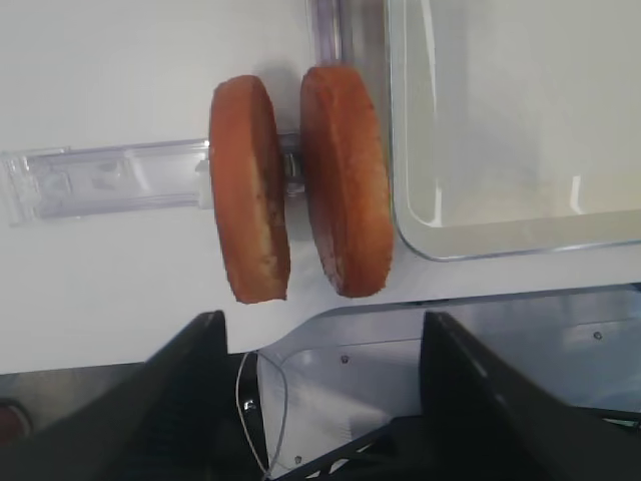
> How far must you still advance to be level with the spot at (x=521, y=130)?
About 157 mm.
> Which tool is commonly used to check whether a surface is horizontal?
A spirit level.
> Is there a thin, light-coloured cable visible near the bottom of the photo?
Yes, there is.
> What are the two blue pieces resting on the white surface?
They are orange-brown, not blue.
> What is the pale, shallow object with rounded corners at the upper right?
It appears to be a tray or container lid.
